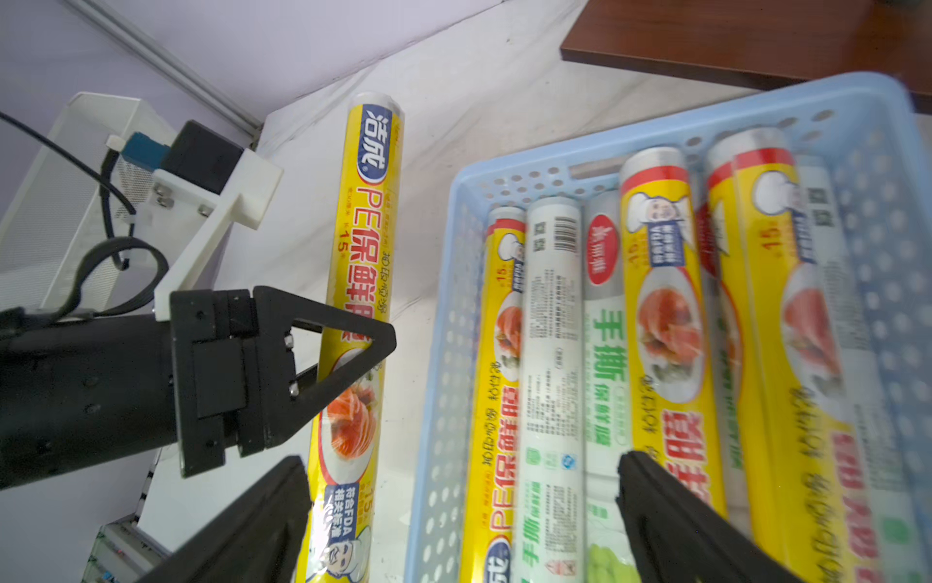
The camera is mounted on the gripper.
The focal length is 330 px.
Distance from the end of the fingers to the basket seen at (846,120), please.
Around 271 mm
